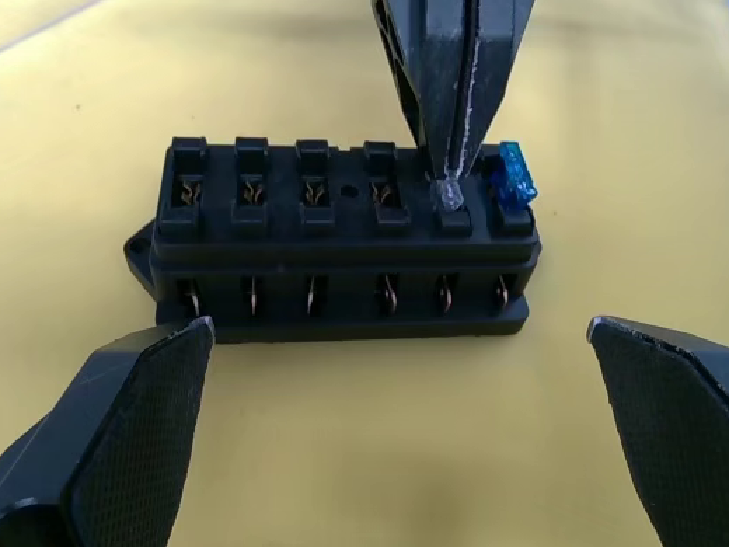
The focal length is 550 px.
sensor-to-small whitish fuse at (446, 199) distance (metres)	0.132
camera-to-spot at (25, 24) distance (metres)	0.219
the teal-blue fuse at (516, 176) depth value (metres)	0.136
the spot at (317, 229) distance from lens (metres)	0.127
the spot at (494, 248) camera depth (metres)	0.133
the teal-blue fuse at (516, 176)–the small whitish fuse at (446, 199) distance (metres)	0.019
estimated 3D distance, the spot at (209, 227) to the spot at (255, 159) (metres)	0.023
